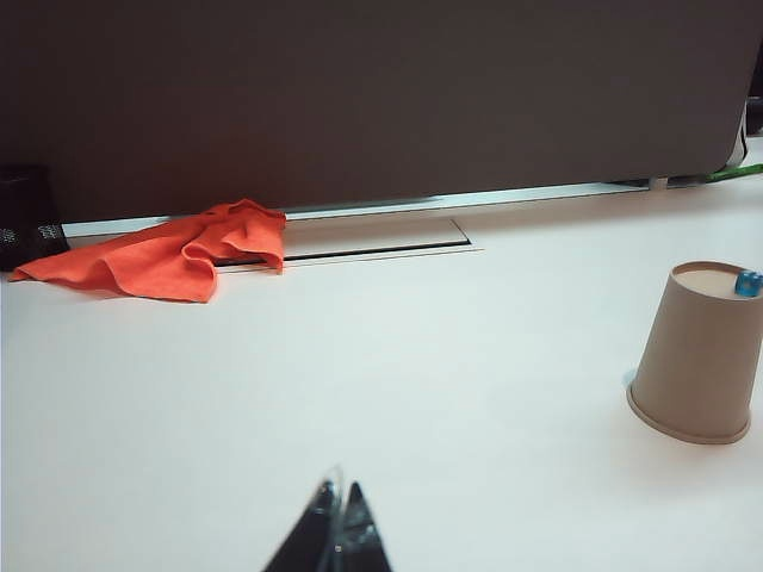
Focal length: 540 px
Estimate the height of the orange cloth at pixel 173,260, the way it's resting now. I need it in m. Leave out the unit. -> 0.034
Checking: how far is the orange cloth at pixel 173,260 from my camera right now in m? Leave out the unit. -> 0.574
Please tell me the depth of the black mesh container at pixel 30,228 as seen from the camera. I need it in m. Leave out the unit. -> 0.588
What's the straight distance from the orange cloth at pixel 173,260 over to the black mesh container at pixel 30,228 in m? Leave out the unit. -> 0.164
